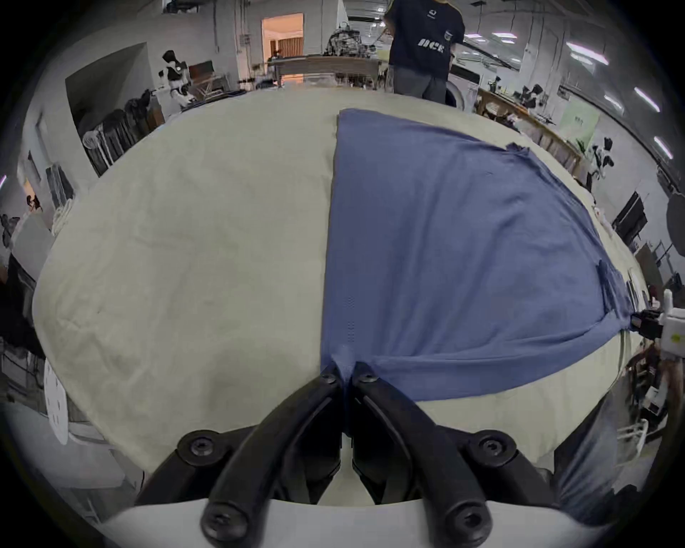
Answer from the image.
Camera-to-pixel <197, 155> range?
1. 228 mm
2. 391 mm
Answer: 1
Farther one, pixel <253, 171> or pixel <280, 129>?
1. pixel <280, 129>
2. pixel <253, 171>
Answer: 1
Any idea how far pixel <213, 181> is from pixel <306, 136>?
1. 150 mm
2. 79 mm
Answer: 1
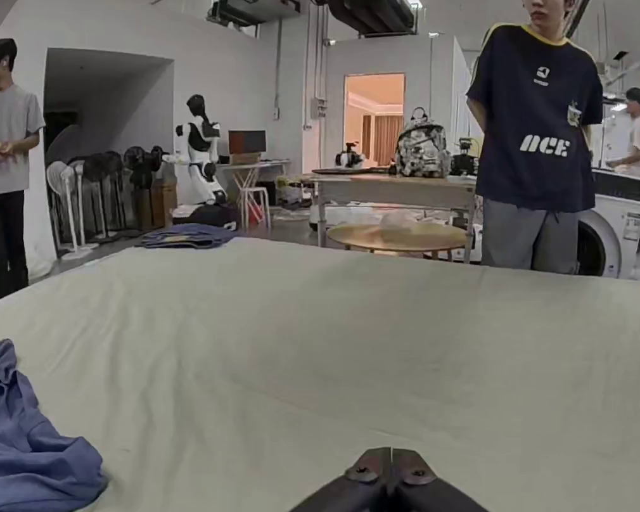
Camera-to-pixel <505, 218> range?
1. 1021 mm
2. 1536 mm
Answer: 1
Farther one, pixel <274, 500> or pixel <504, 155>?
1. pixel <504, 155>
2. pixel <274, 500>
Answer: 1
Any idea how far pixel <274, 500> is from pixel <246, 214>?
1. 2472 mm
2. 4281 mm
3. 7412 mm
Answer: 2
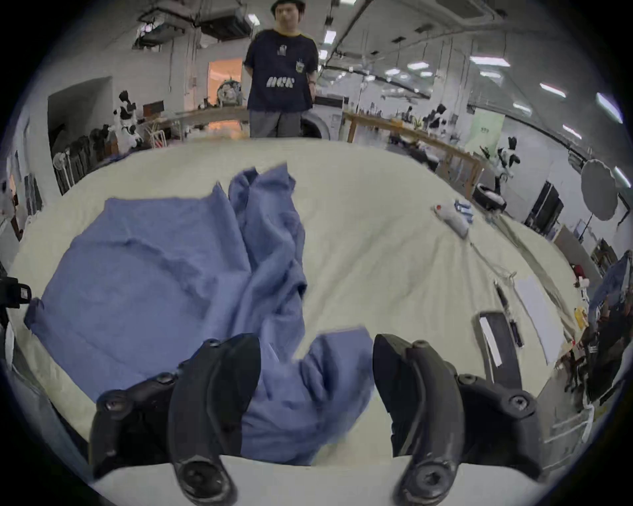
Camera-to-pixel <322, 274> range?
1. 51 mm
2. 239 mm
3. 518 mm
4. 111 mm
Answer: 2
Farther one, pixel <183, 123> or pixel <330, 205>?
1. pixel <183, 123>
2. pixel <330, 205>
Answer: 1
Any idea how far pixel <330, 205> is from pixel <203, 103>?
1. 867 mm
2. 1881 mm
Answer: 2
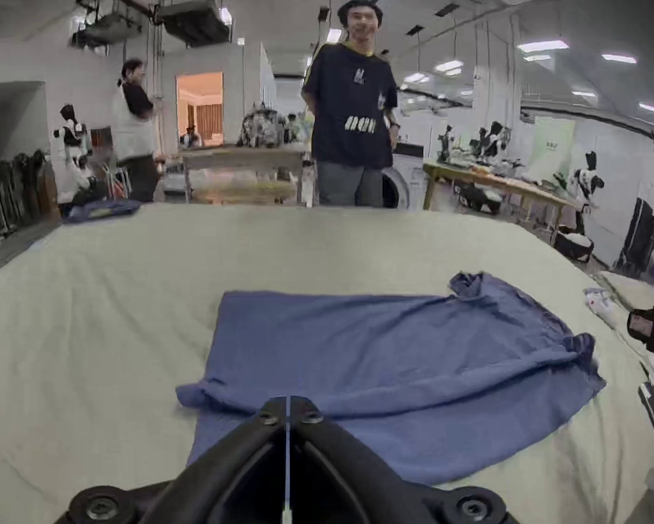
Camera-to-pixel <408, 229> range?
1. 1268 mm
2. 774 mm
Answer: 2
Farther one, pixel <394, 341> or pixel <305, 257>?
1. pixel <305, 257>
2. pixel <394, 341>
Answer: 1
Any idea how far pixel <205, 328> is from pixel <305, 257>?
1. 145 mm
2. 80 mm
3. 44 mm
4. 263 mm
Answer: 4
